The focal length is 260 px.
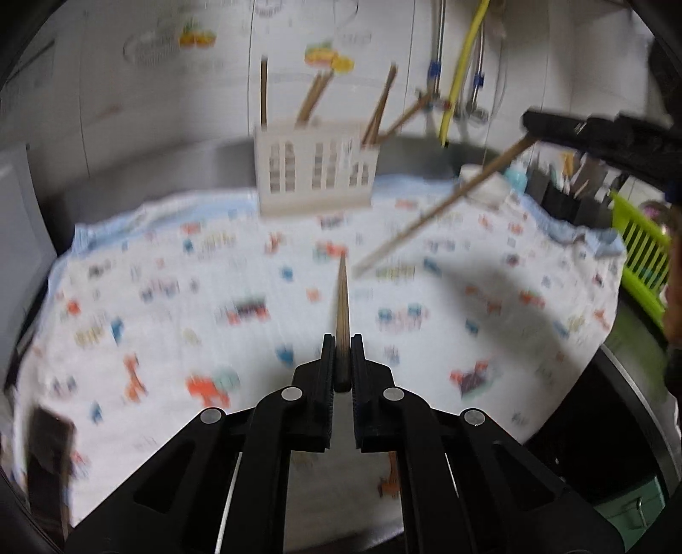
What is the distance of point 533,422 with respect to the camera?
0.16 meters

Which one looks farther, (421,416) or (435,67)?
(435,67)

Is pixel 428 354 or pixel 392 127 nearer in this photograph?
pixel 428 354

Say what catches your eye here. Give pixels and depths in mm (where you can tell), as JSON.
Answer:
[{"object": "green rack", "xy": [640, 255]}, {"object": "brown chopstick", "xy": [342, 293]}, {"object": "cream utensil holder", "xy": [315, 170], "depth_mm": 360}]

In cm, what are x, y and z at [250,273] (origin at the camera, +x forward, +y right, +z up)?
(28.5, -10.5, 0.2)

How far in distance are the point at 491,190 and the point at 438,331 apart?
1.322 feet

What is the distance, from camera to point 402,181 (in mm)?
567

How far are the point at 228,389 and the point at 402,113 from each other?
0.59 m

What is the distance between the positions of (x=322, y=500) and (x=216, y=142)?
1.659ft

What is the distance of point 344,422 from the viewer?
16.7 centimetres

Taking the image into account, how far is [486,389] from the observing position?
18.9cm

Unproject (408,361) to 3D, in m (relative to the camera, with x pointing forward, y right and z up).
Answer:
(0.213, 0.056, -0.074)

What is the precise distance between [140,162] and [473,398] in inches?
21.89

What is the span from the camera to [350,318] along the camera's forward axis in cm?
24.7

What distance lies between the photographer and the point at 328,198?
1.309 feet

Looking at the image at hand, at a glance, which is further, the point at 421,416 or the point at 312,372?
the point at 312,372

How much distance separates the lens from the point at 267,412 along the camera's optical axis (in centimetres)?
6.8

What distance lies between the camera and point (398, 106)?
1.579 ft
